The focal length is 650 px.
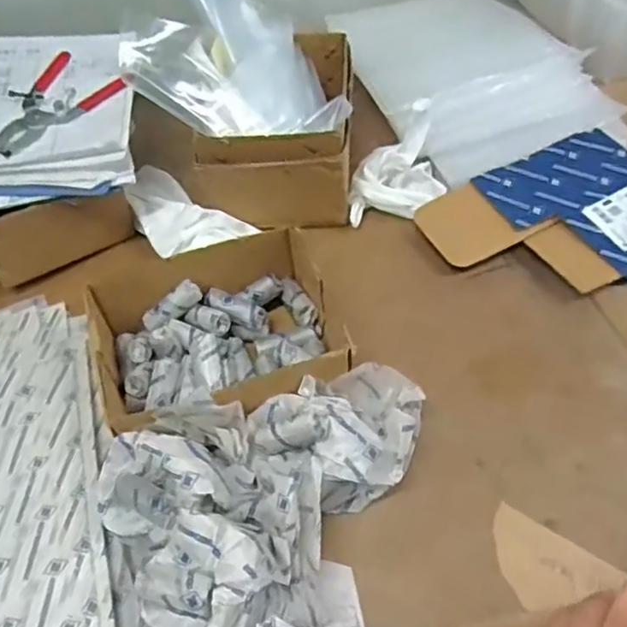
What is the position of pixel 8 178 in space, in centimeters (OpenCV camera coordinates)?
(-29.0, -12.8, 60.7)

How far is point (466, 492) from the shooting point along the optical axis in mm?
521

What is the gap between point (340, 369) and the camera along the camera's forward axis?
51.3 centimetres

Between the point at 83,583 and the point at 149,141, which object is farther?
the point at 149,141

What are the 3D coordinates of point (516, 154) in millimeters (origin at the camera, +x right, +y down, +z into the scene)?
(214, -168, 695)

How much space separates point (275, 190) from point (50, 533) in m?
0.382

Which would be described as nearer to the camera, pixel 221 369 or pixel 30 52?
pixel 221 369

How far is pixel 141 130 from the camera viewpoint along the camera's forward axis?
2.651 feet

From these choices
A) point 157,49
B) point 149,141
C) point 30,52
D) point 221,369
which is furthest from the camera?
point 149,141

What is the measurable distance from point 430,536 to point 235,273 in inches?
11.47

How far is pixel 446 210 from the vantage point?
67.4 cm

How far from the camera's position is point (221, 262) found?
602 mm

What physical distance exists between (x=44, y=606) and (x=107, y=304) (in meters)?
0.259

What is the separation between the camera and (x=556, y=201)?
657 millimetres

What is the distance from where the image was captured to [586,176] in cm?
67.0

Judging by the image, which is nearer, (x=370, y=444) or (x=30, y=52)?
(x=370, y=444)

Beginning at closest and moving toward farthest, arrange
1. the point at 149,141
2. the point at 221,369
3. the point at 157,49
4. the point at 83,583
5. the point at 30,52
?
the point at 83,583 → the point at 221,369 → the point at 157,49 → the point at 30,52 → the point at 149,141

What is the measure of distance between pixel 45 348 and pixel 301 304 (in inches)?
9.91

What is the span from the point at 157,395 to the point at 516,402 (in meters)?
0.306

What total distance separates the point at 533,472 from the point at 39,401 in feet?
1.413

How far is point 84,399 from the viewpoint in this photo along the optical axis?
57.5 cm

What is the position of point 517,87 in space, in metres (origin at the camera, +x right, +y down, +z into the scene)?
(0.215, -0.238, 0.697)

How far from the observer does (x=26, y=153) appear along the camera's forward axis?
624mm
